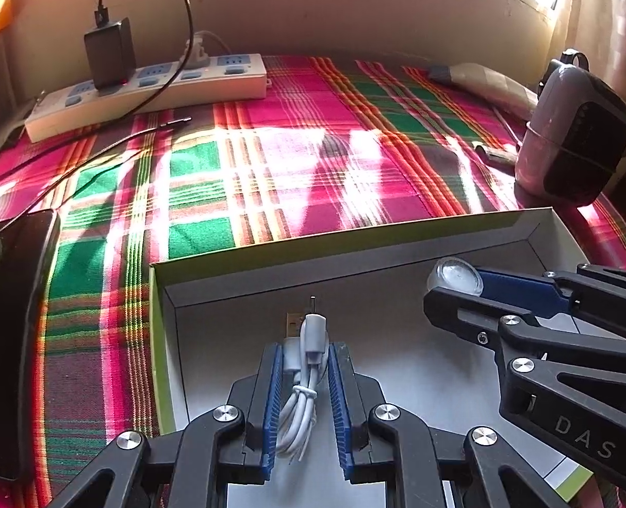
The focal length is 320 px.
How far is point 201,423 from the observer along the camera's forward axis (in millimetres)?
69

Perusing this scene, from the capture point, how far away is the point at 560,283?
121 millimetres

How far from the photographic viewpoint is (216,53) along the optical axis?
1.025 feet

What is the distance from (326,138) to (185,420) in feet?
0.698

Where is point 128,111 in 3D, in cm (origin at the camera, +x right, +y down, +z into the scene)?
(-16.7, -13.4, 23.5)

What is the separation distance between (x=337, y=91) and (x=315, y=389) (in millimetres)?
294

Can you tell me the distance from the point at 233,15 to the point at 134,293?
1.264ft

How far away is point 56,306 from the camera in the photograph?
0.126 metres

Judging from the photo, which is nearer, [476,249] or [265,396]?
[265,396]

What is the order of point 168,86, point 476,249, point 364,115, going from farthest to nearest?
point 364,115
point 168,86
point 476,249

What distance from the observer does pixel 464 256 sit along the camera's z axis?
0.176 meters

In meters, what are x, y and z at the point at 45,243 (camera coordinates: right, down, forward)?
(-0.152, -0.009, 0.134)

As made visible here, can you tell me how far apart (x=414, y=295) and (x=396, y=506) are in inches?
4.67

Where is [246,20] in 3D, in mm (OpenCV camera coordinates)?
(-85, -314, 335)

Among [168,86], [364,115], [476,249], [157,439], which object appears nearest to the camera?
[157,439]

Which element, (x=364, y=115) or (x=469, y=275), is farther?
(x=364, y=115)

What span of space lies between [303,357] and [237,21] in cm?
42.3

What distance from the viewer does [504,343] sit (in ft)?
0.294

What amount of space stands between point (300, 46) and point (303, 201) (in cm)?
33.0

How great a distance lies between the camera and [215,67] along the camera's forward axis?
25.9 cm

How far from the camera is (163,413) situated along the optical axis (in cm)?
8.2

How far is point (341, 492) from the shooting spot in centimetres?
9.7

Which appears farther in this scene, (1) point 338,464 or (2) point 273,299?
(2) point 273,299
